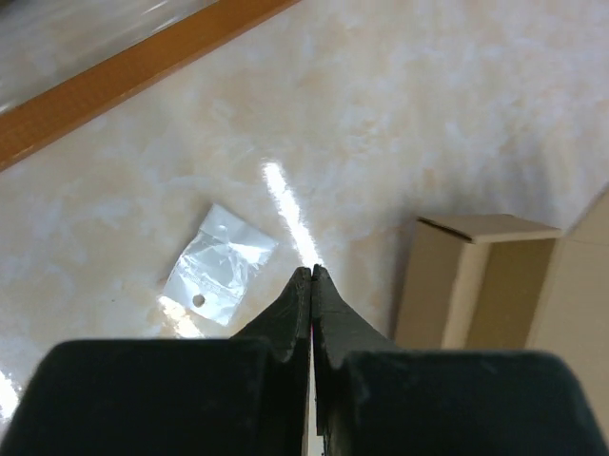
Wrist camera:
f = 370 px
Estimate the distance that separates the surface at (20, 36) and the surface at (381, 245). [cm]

26.3 cm.

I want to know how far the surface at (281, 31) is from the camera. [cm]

25.5 cm.

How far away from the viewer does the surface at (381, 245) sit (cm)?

30.4 cm.

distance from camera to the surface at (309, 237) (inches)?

10.9 in.

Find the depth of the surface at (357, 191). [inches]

11.4 in.

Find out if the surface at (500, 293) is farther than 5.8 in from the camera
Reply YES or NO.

YES.

